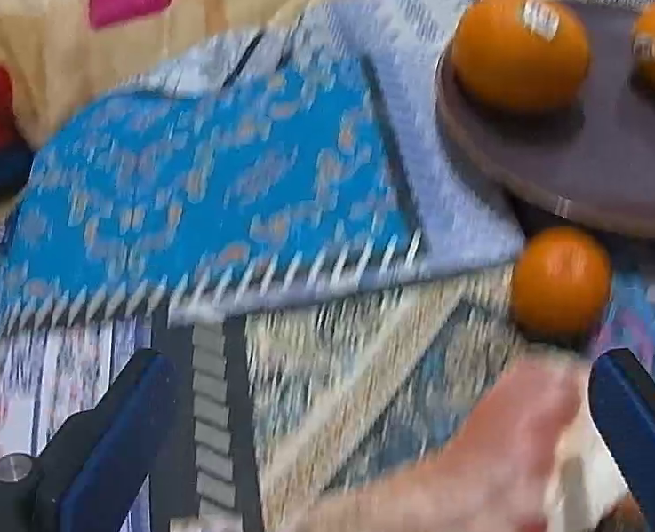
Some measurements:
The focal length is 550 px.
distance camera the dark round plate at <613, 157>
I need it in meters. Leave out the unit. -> 0.229
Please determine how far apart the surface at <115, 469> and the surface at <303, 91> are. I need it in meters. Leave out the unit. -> 0.243
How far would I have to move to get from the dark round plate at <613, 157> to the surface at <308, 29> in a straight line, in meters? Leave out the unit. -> 0.272
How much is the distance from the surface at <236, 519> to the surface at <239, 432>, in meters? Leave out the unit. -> 0.032
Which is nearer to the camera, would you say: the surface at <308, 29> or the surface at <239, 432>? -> surface at <239, 432>
